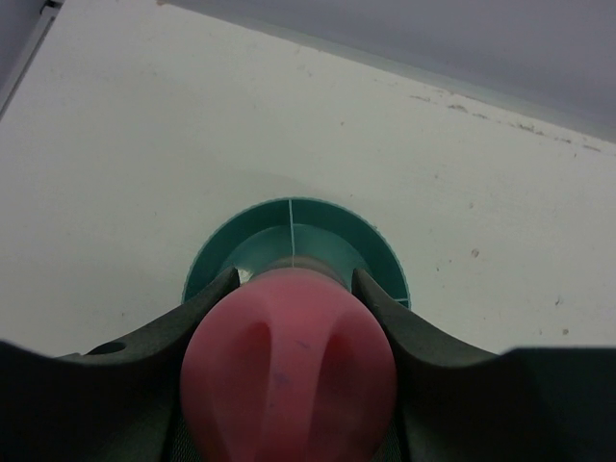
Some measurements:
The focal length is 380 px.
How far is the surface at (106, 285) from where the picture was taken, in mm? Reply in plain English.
The surface at (106, 285) has a depth from the camera of 326 mm.
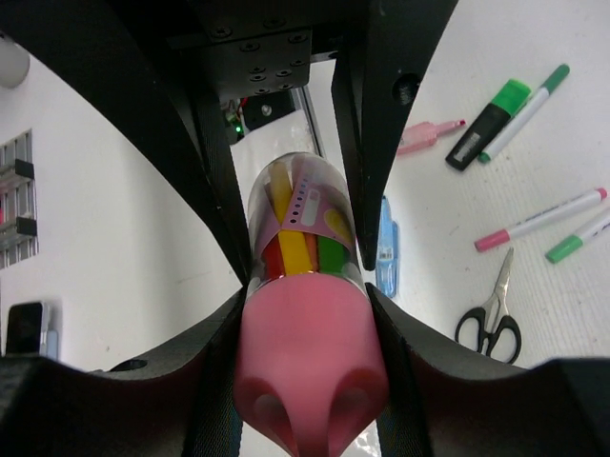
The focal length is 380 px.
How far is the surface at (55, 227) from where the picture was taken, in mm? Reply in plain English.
The surface at (55, 227) has a depth from the camera of 614 mm.
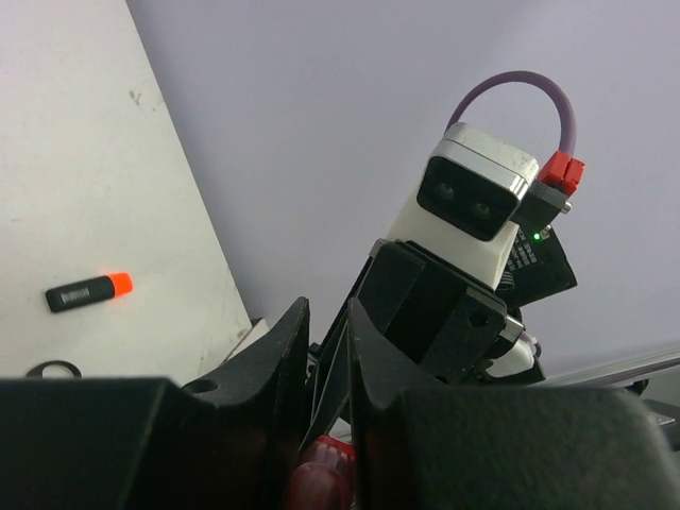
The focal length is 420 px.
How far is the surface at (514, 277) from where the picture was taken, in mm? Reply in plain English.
The surface at (514, 277) has a depth from the camera of 252 mm.
